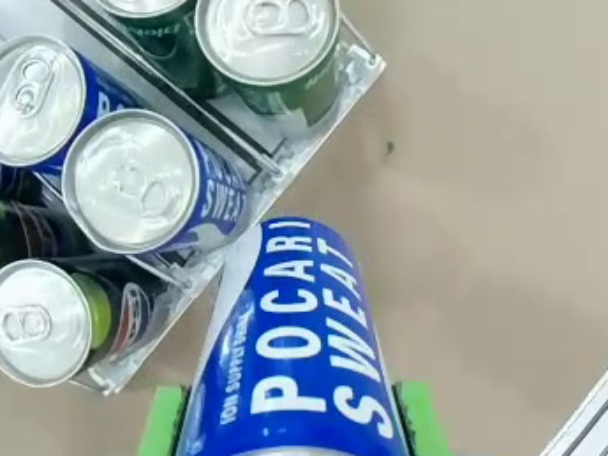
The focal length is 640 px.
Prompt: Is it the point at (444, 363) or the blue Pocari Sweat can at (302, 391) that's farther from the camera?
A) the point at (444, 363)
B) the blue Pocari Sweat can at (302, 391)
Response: A)

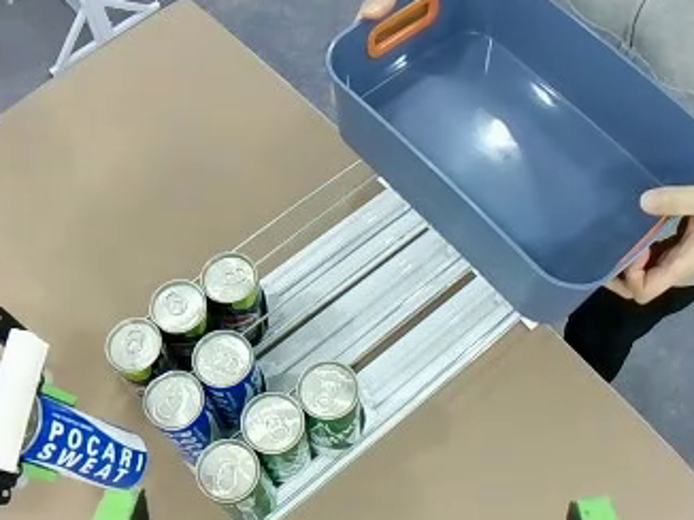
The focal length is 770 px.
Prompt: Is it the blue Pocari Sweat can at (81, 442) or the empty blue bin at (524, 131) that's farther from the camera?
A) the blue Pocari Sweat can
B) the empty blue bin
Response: B)

